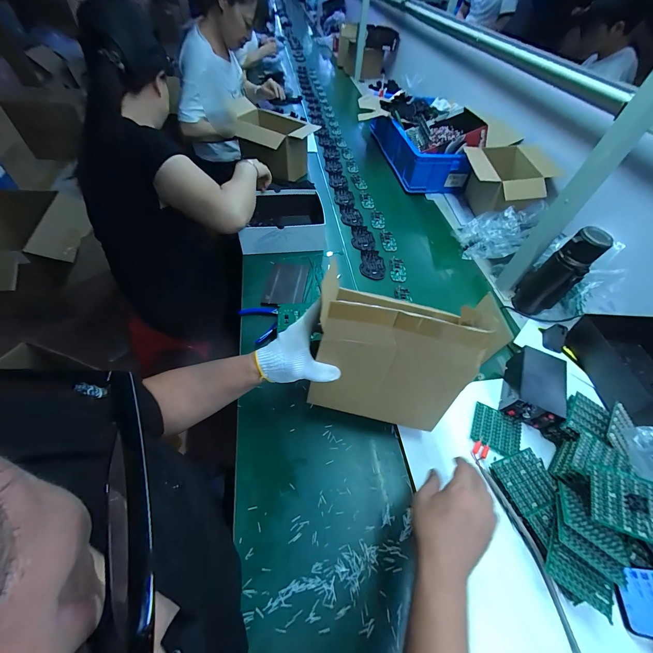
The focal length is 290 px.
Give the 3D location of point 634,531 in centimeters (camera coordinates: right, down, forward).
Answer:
(42.9, 28.6, 40.7)

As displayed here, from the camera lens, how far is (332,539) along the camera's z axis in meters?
0.45

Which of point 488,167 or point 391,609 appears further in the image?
point 488,167

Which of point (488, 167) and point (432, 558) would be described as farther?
point (488, 167)

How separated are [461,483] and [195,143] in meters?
1.36

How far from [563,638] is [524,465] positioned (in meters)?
0.21

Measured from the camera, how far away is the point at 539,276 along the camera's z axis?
0.73 meters

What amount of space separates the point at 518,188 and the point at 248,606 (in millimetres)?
1141

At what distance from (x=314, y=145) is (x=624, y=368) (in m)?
1.24

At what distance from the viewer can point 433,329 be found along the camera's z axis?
38.3cm

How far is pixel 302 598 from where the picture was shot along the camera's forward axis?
406 mm

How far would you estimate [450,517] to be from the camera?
1.132 ft

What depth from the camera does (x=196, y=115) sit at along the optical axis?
106.2 cm

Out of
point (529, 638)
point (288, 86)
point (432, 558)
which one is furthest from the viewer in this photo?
point (288, 86)

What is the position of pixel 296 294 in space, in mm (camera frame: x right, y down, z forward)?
(-79, -84, 758)

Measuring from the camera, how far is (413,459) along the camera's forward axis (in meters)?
0.52

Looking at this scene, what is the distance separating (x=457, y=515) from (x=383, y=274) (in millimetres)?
606

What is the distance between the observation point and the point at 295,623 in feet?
1.28

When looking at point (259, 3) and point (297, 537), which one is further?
point (259, 3)

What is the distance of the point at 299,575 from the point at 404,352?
1.166 ft

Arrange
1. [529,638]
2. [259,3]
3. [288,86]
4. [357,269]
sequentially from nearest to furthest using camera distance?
1. [529,638]
2. [357,269]
3. [259,3]
4. [288,86]

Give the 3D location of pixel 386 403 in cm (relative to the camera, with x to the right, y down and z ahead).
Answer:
(9.9, 12.6, 47.6)

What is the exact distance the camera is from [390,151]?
1215 millimetres
